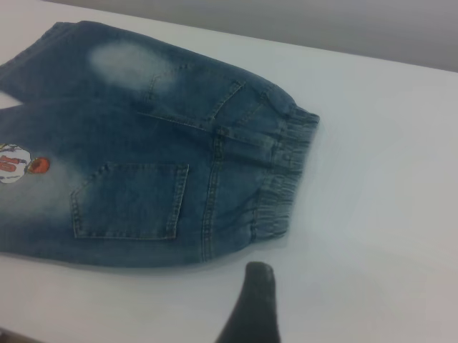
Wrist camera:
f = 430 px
**Question:** Can I get the width of the waistband?
**Answer:** 38 mm

